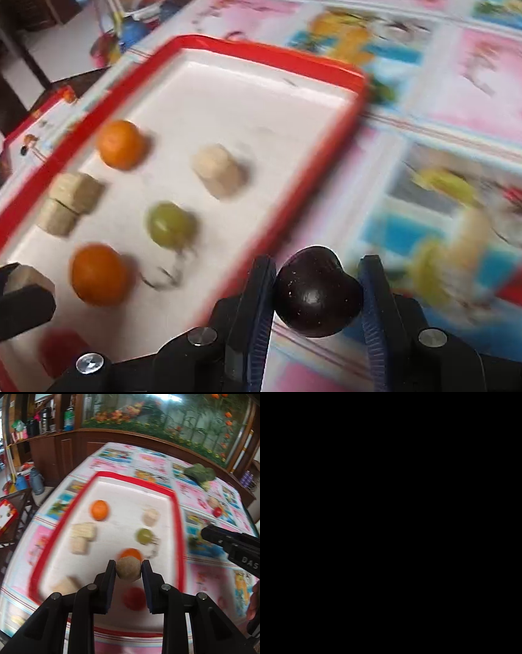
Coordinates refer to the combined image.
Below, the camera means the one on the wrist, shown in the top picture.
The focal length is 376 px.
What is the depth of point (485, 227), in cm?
18.3
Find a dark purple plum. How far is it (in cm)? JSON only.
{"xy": [317, 300], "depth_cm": 10.4}
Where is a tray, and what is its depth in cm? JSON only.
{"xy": [316, 158], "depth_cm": 19.5}
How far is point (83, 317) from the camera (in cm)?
18.3
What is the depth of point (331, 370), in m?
0.154
